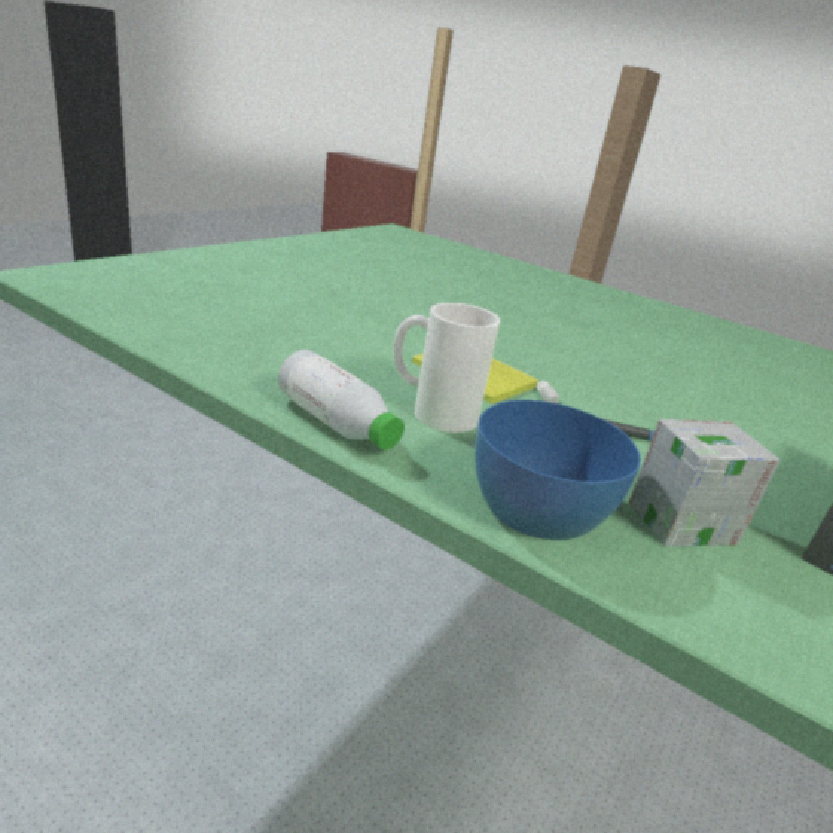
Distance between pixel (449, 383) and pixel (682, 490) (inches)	8.6
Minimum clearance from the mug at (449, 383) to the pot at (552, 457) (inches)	2.3
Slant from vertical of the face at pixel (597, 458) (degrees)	14
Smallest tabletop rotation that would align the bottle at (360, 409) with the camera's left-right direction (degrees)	46
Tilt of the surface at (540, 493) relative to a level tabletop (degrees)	86
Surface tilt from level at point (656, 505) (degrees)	90
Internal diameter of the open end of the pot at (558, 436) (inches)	4.8
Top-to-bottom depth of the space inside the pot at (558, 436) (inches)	2.4
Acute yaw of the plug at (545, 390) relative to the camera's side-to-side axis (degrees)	82
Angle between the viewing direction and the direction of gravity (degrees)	62
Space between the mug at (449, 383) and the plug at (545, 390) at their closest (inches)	3.7
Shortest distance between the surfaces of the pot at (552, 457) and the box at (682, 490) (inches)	0.9
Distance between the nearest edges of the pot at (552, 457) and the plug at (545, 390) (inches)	5.5
